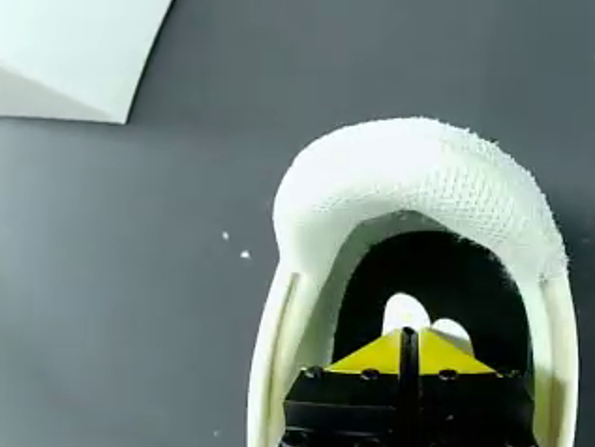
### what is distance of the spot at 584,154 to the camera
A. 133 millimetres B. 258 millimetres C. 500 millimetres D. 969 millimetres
A

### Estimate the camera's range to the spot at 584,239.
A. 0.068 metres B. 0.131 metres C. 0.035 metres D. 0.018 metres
B

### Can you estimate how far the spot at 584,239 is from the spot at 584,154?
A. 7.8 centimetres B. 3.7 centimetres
B

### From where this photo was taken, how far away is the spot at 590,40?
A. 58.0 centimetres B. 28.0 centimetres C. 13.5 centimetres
C

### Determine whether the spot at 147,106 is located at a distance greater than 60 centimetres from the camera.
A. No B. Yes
A

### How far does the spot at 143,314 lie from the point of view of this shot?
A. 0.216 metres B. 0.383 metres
A

